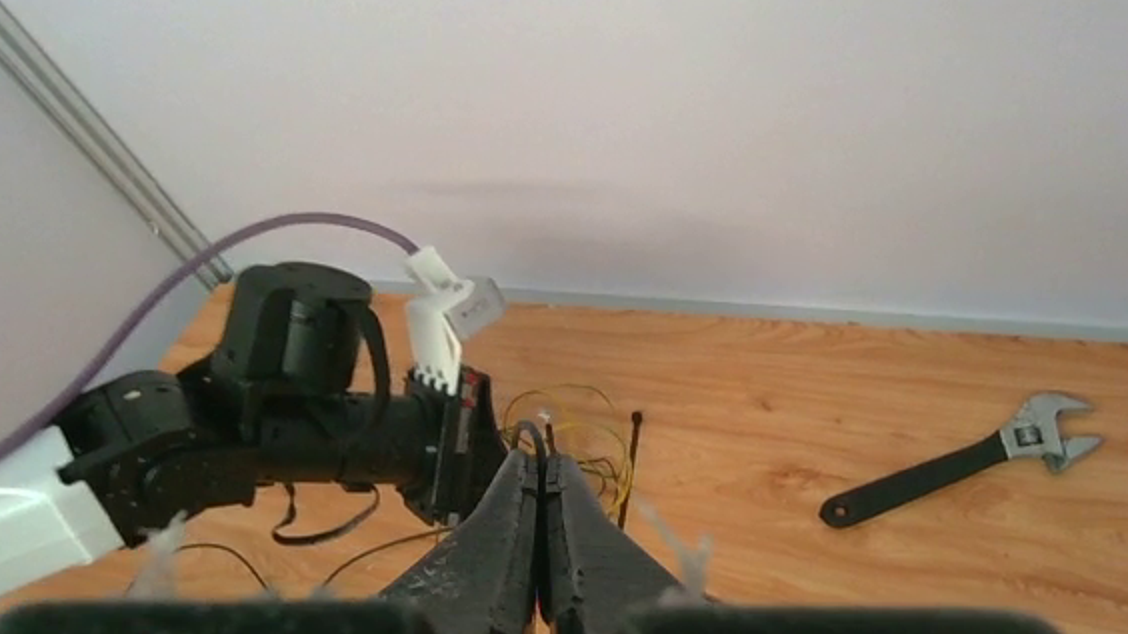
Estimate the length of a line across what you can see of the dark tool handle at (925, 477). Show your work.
Real size ≈ 12.9 cm
Endpoints: (823, 518), (1002, 448)
Size in the image = sqrt((1002 - 823)^2 + (518 - 448)^2) = 192 px
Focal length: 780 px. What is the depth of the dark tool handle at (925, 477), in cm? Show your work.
Distance = focal length * real size / size in the image = 780 * 12.9 / 192 = 52.4 cm
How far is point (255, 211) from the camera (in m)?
0.88
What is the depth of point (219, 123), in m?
0.78
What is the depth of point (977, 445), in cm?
53.4
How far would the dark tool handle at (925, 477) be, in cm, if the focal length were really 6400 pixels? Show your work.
Distance = focal length * real size / size in the image = 6400 * 12.9 / 192 = 430.0 cm
